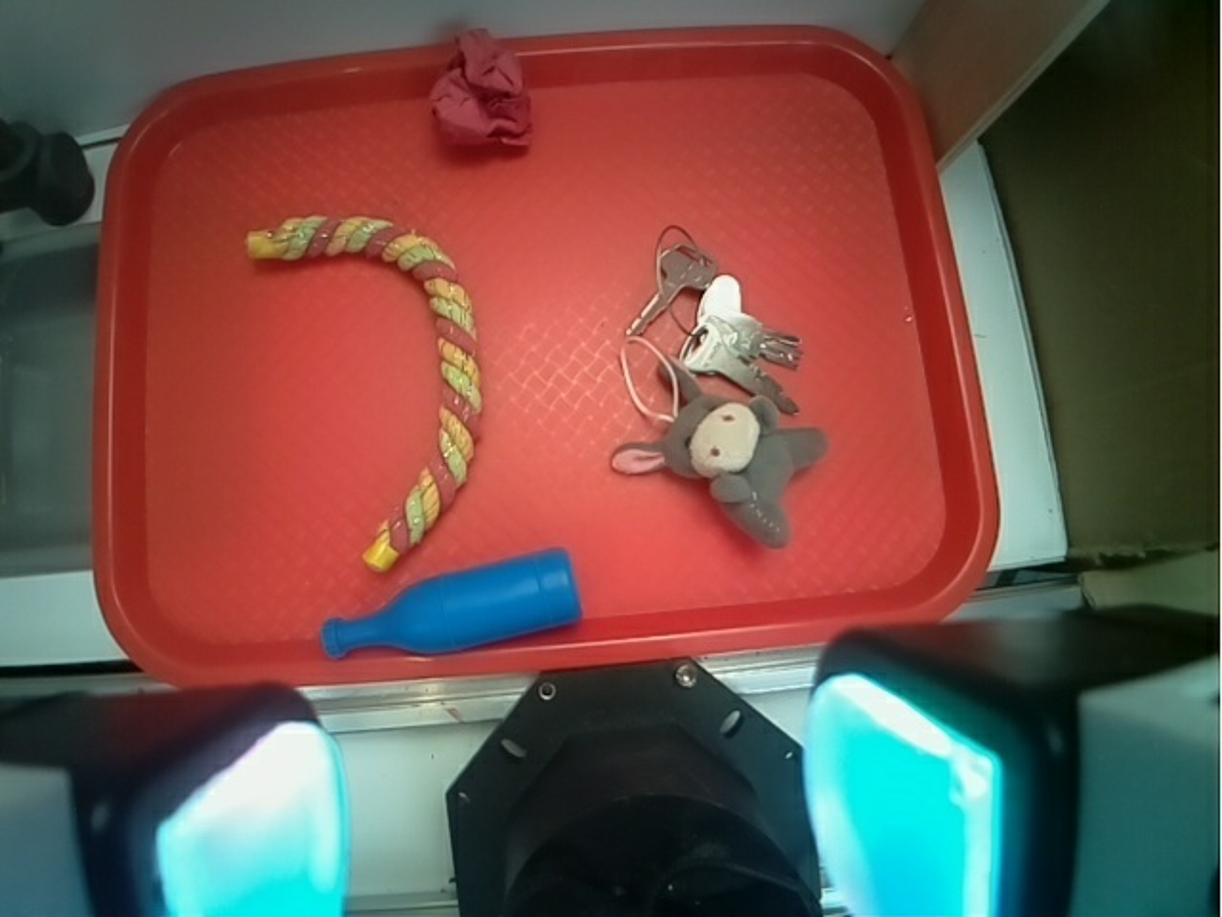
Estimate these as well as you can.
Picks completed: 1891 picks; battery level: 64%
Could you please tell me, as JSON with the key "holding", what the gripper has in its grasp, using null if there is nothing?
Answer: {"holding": null}
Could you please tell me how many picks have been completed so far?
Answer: So far, 1891 picks have been completed.
Along its longest axis, how long is the blue bottle at pixel (461,604), in millimeters?
Answer: Approximately 109mm
Along the viewing direction, how far away is the plush mouse at pixel (737,455), in millimeters?
Answer: Approximately 249mm
What's the minimum gripper opening that fits around the blue bottle at pixel (461,604), in millimeters?
Answer: Approximately 31mm
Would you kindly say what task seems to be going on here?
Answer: The robot seems to be getting ready to pick up objects from a red tray.
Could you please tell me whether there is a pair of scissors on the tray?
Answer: No, there isn't.
